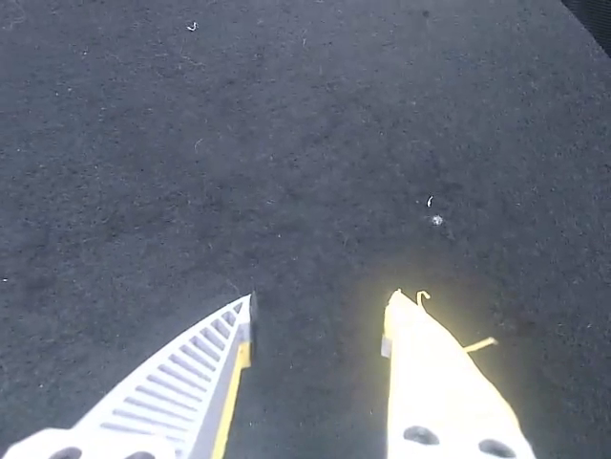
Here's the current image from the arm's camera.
How far does the camera sit from the point at (182, 179), in cm? Round it. -> about 22 cm
Looking at this photo, is the point at (549, 34) farther from the camera than the point at (215, 285)? True or false? -> true
Depth of the point at (79, 161) from the viewer, in cm? Round it. -> about 21 cm
Measure the point at (79, 161) to the point at (549, 34), straight line. Measure in cm. Round it. -> about 33 cm
What's the distance to the point at (482, 298) from the camera position, in cm? Round it. -> about 24 cm
What is the distance between the camera and the point at (428, 270), in cm? Round it. -> about 24 cm
So how far away from us is the point at (510, 271) in this picture, in cm? Round it. -> about 25 cm
